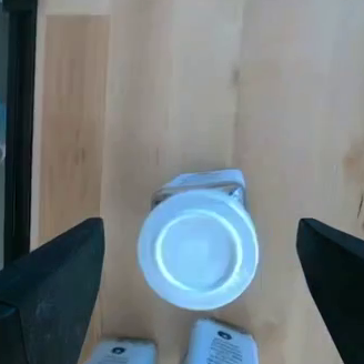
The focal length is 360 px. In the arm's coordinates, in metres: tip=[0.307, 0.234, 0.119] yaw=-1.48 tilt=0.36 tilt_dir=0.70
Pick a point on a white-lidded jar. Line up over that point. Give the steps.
White-lidded jar: at (198, 253)
Spot straight below the gripper: (209, 219)
Error right in the picture ≈ -0.004 m
Error up in the picture ≈ -0.013 m
Picture right, in the arm's axes = (cos(yaw), sin(yaw)) = (cos(-1.48), sin(-1.48)) = (0.091, -0.996)
Picture up, in the arm's axes = (-sin(yaw), cos(yaw)) = (0.996, 0.091)
Move = error right × picture right + error up × picture up = -0.004 × (0.091, -0.996) + (-0.013) × (0.996, 0.091) = (-0.013, 0.003) m
Target = tip + move = (0.307, 0.234) + (-0.013, 0.003) = (0.294, 0.237) m
Length of the move = √((-0.013)² + 0.003²) = 0.013 m
Lined up before the move (within 0.02 m)? 0.013 < 0.02, so yes
